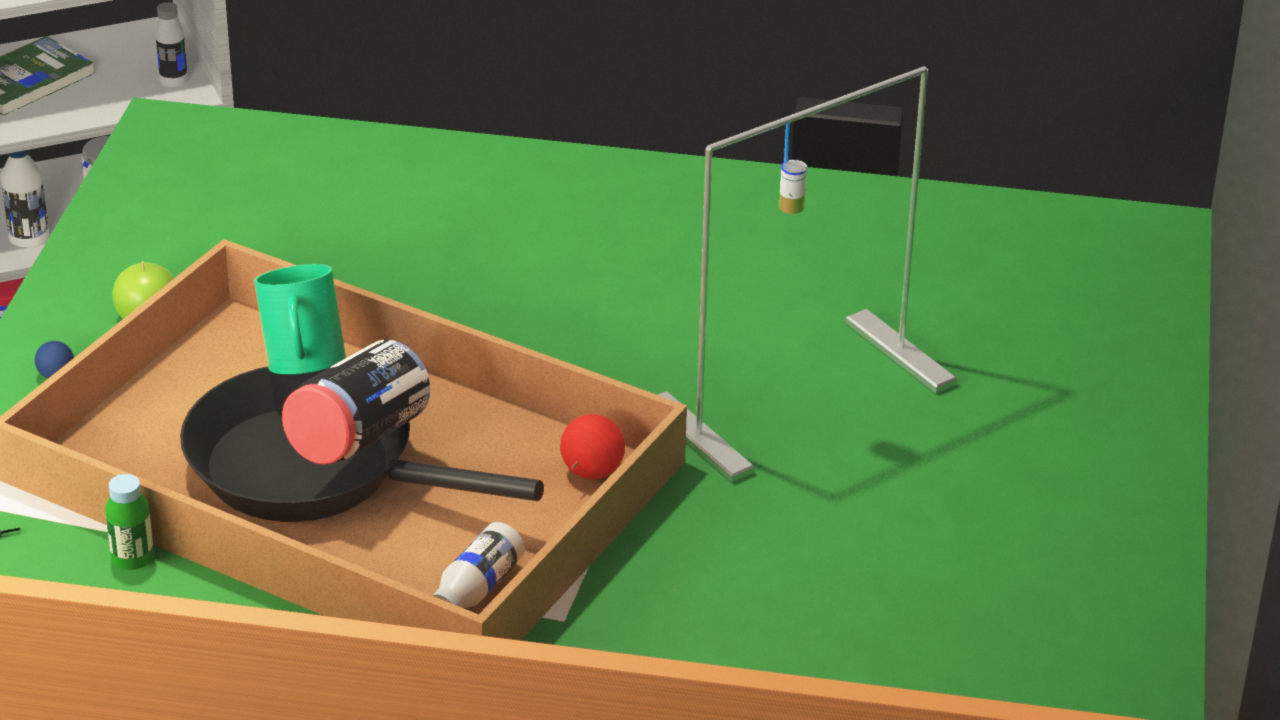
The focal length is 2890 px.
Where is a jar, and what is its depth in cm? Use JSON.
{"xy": [356, 402], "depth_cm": 290.9}
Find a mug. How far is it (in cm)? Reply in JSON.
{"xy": [300, 318], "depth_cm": 305.5}
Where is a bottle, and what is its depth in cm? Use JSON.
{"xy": [128, 524], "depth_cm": 288.1}
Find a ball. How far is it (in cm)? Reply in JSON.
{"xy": [52, 357], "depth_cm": 314.3}
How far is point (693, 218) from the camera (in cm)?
345.0
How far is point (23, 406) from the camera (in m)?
3.007
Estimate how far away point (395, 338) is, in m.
3.189
